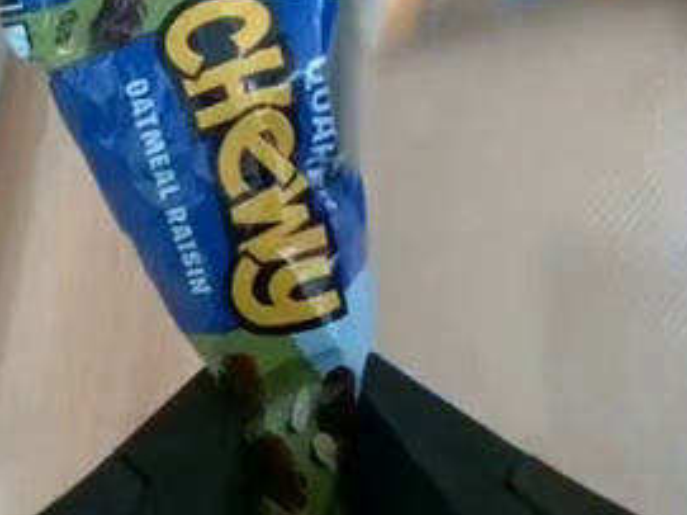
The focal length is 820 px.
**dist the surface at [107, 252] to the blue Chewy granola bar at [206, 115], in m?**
0.143

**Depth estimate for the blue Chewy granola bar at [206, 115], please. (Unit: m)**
0.077

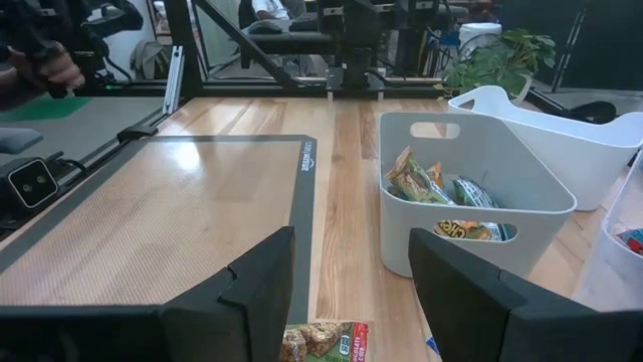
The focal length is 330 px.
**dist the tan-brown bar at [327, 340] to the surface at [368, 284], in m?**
0.080

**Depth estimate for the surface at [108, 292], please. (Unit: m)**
0.262

